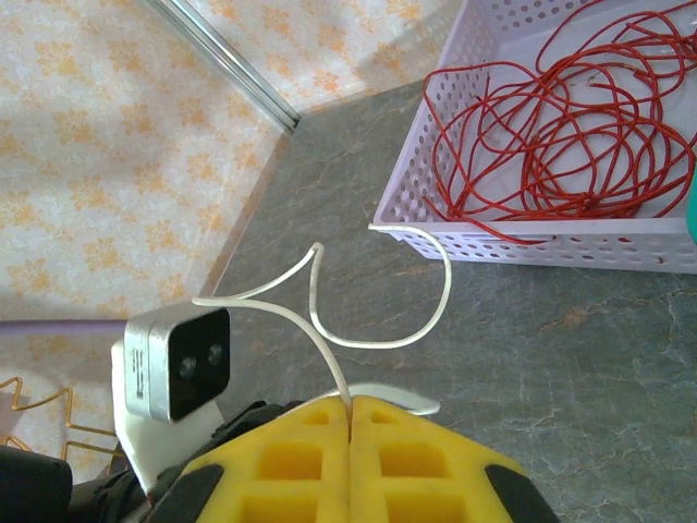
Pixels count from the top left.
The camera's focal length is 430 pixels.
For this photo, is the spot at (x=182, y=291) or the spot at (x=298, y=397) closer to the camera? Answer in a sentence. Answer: Looking at the spot at (x=182, y=291) and the spot at (x=298, y=397), what sits nearer the lens is the spot at (x=298, y=397).
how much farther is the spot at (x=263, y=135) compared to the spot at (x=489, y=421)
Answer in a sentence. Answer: Along the optical axis, the spot at (x=263, y=135) lies beyond the spot at (x=489, y=421) by 512 mm.
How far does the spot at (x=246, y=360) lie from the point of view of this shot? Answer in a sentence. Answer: The distance from the camera to the spot at (x=246, y=360) comes out to 552 mm.
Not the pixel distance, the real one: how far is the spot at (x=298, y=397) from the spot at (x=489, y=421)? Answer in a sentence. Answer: The segment joining the spot at (x=298, y=397) and the spot at (x=489, y=421) has a length of 215 mm.
